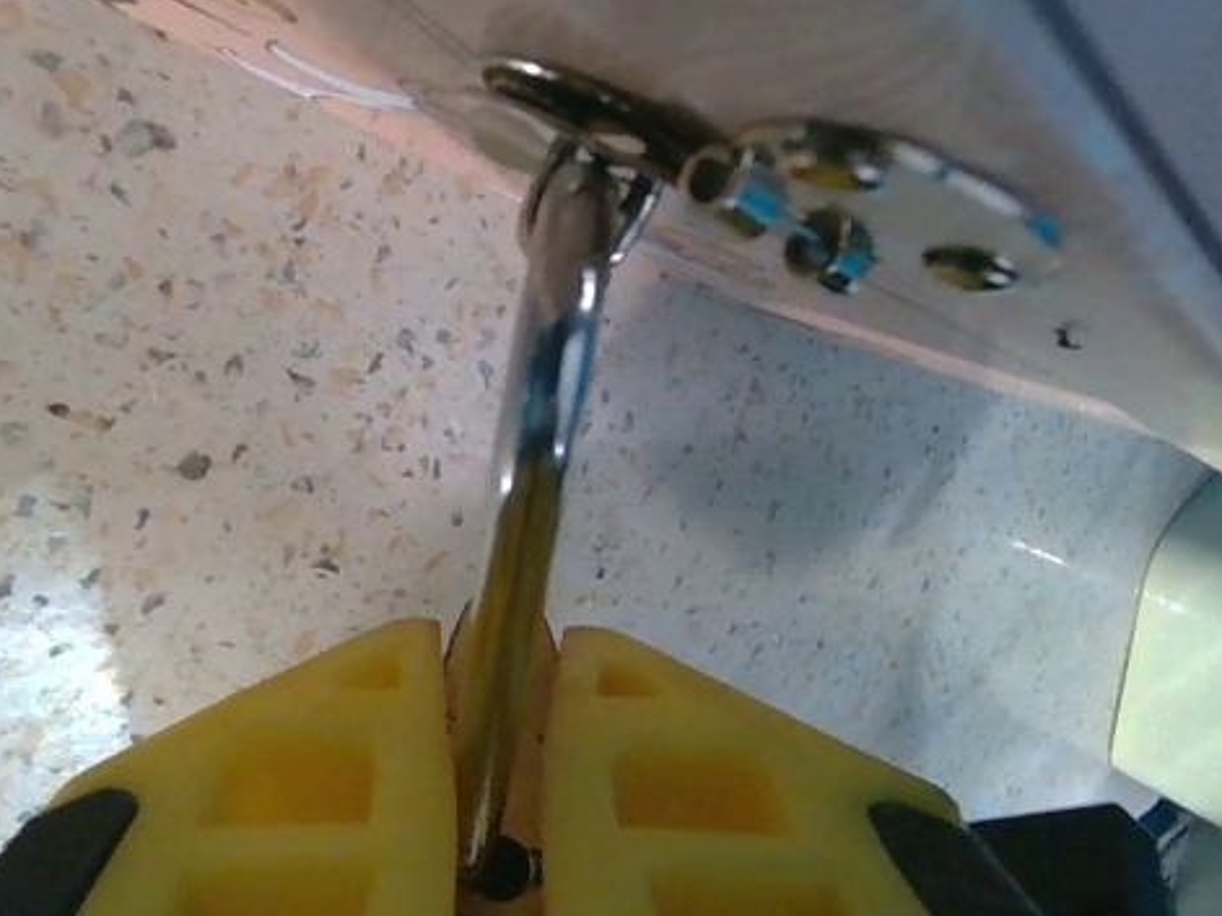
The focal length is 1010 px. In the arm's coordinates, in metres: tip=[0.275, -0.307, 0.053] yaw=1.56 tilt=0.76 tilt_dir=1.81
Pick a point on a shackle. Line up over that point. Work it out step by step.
Shackle: pixel (551, 382)
Going straight down, the gripper lands at: (274, 529)
Gap right in the picture ~ -0.006 m, ignoring height (the point only appears right of the landing spot because of the viewpoint)
Gap up in the picture ~ 0.035 m
Picture right, in the arm's axes = (cos(yaw), sin(yaw)) = (cos(1.56), sin(1.56)) = (0.011, 1.000)
Picture up, in the arm's axes = (-sin(yaw), cos(yaw)) = (-1.000, 0.011)
Move = gap right * picture right + gap up * picture up = -0.006 * (0.011, 1.000) + 0.035 * (-1.000, 0.011) = (-0.035, -0.006) m
Goal = tip + move = (0.275, -0.307) + (-0.035, -0.006) = (0.240, -0.313) m
Distance to move = sqrt((-0.035)**2 + (-0.006)**2) = 0.036 m
Lined up before moving (within 0.02 m)? 0.036 >= 0.02, so no
